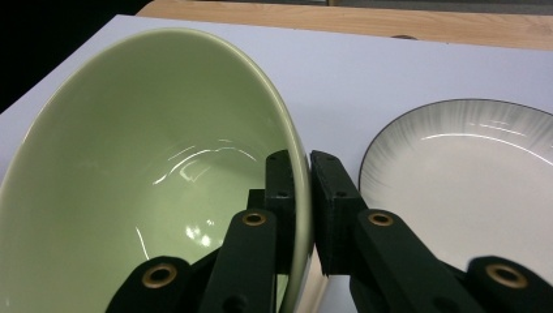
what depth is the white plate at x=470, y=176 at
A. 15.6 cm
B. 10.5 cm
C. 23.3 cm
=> C. 23.3 cm
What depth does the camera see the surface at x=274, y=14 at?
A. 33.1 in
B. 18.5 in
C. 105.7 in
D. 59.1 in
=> B. 18.5 in
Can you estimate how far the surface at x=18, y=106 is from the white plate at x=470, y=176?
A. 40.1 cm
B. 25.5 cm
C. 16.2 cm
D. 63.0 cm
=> D. 63.0 cm
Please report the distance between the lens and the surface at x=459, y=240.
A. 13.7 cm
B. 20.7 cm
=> B. 20.7 cm
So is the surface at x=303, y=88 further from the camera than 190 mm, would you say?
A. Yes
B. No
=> A. Yes
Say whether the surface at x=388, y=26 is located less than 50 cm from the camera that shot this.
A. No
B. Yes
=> B. Yes
